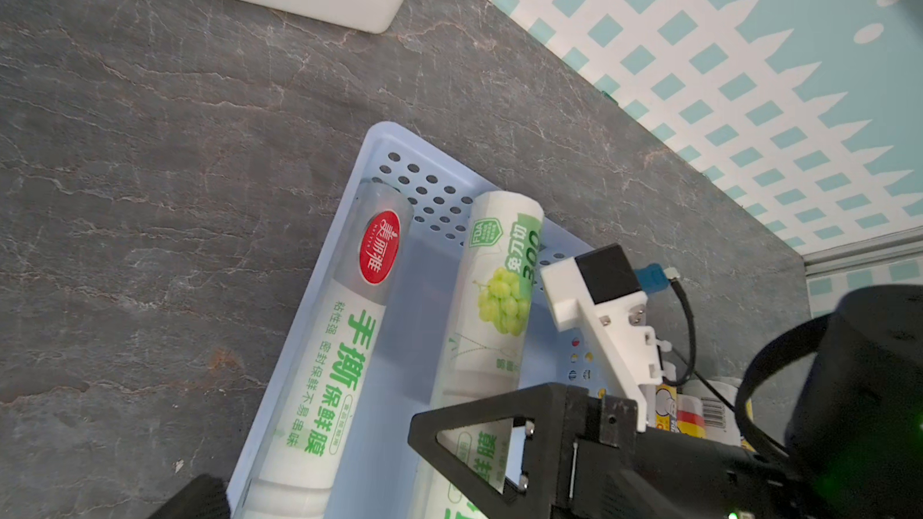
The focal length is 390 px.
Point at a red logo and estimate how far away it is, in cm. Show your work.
Pixel: (382, 234)
Edge pixels: (368, 281), (391, 211)
Size in the image = √((391 - 368)² + (281 - 211)²) = 74 px
Physical size ≈ 5.0 cm
Distance from the camera = focal length × physical size / size in the image = 390 × 5.0 / 74 = 26.4 cm
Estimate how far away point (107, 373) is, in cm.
22.0
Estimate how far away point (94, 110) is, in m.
0.249
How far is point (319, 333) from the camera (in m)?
0.230
